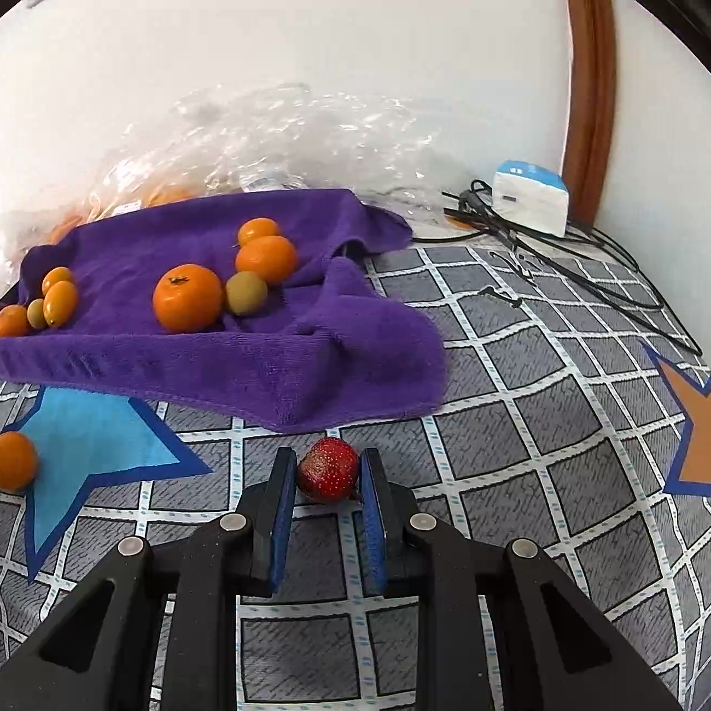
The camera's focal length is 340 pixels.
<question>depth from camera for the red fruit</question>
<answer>11.1 centimetres</answer>
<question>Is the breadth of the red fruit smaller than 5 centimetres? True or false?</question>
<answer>True</answer>
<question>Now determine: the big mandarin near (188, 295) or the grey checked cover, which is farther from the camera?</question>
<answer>The big mandarin</answer>
